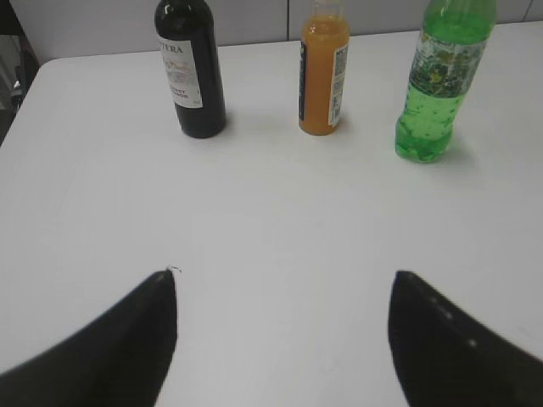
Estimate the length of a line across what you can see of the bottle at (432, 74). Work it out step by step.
True size ≈ 5.4 cm
Edges: (411, 69), (470, 84)
Apparent size = √((470 - 411)² + (84 - 69)²) = 61 px
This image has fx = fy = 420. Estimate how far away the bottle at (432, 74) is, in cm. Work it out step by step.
Distance from the camera = focal length · true size / apparent size = 420 · 5.4 / 61 = 37.2 cm
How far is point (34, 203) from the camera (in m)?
0.442
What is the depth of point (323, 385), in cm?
31.5
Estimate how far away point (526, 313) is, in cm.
34.7
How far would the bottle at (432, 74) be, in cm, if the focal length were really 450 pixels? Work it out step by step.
Distance from the camera = focal length · true size / apparent size = 450 · 5.4 / 61 = 39.8 cm
